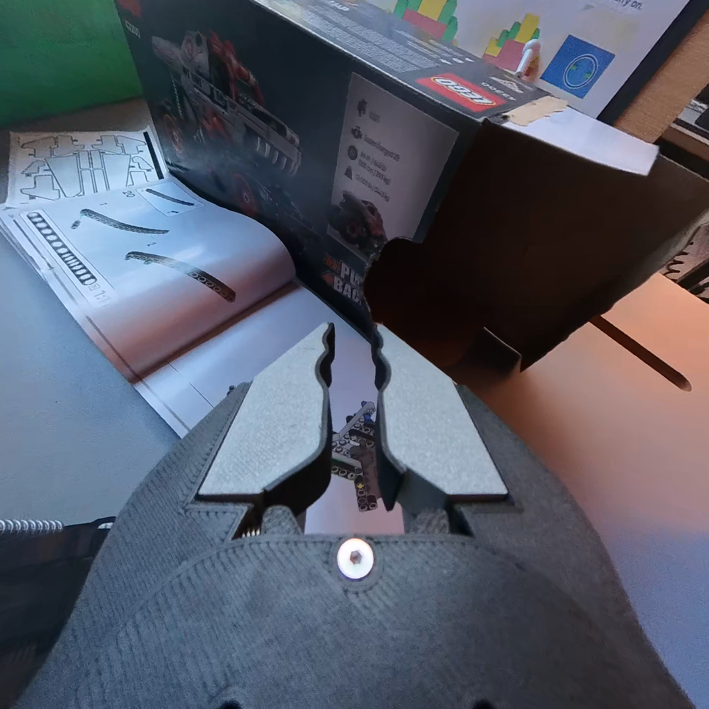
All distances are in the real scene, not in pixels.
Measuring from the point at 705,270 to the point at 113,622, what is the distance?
2.04 metres

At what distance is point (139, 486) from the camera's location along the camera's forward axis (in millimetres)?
64

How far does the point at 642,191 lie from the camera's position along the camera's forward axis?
0.14 m

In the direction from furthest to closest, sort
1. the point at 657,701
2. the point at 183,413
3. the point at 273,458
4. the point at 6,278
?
the point at 6,278, the point at 183,413, the point at 273,458, the point at 657,701

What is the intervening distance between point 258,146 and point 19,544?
0.21 meters

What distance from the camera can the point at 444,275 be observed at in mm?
240

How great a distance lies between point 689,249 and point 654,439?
297.9cm

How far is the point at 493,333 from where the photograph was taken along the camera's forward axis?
9.85 inches

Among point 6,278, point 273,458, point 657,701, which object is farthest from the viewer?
point 6,278

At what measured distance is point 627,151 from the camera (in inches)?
4.49

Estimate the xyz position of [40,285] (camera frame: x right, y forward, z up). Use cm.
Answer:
(-20.4, 19.3, 4.5)

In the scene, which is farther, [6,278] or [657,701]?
[6,278]

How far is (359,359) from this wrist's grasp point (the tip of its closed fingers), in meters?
0.06

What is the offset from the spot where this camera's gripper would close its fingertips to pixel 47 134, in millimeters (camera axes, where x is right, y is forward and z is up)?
(-281, 121, 188)

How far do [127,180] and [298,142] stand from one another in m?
0.20

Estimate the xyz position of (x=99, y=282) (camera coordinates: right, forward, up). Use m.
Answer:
(-0.146, 0.169, 0.041)

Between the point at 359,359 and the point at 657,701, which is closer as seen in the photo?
the point at 657,701

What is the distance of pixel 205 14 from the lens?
6.02 inches

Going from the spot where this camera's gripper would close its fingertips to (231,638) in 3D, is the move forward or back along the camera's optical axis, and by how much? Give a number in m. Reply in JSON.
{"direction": "back", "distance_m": 0.111}

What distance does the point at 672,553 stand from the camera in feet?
0.60

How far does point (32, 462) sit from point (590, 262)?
0.32 metres

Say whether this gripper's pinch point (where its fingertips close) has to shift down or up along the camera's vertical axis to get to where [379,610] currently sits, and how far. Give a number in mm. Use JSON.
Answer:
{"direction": "down", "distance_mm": 52}

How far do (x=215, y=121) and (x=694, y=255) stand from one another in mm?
3132

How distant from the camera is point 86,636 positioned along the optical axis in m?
0.04

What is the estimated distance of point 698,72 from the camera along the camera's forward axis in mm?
166

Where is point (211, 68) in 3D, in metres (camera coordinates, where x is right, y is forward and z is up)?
(-0.083, 0.171, 0.165)

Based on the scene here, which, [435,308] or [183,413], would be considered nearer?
[183,413]
